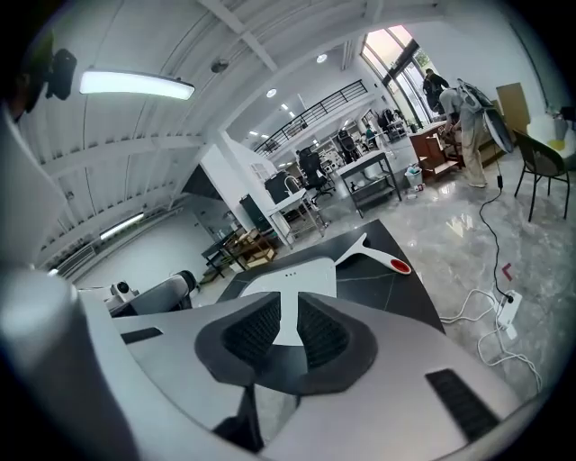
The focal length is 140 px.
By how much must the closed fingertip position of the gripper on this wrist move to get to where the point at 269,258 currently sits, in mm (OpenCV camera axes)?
(-367, 549, 2351)

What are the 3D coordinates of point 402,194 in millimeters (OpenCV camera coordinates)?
(1771, -505, 1760)

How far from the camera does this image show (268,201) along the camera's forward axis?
254.5 cm

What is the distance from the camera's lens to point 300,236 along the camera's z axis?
274.6 cm

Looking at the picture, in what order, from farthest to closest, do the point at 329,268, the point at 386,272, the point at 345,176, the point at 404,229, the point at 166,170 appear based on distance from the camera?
the point at 166,170
the point at 345,176
the point at 404,229
the point at 329,268
the point at 386,272

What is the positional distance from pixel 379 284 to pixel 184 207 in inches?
233.89

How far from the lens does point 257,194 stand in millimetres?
2408

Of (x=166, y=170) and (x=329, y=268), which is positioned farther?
(x=166, y=170)

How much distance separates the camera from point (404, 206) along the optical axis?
1524 mm

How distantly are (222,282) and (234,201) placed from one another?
6.780ft

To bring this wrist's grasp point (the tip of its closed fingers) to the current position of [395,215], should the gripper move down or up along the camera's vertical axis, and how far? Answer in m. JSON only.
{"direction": "up", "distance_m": 0.190}

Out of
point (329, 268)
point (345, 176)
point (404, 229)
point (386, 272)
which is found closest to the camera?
point (386, 272)

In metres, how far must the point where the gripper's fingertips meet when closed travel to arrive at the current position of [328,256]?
0.377

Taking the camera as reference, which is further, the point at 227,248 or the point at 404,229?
the point at 227,248

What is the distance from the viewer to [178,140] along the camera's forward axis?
1.764m

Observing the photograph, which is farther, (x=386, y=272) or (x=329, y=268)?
(x=329, y=268)

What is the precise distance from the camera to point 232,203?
118.64 inches

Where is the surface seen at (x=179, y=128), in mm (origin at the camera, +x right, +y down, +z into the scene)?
(-1839, -1632, 1608)

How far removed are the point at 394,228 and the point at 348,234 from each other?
1328 mm

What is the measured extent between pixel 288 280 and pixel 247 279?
0.291 metres

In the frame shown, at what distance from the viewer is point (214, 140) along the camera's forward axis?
214.6cm

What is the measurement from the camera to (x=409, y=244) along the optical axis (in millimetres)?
1048

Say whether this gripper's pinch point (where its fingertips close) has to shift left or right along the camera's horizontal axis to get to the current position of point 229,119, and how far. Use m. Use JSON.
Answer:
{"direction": "left", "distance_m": 1.067}

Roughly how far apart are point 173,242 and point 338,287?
17.251 ft

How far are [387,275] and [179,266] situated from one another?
5184mm

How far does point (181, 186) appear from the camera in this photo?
2978 millimetres

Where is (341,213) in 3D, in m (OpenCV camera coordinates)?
(0.933, -0.223, 2.374)
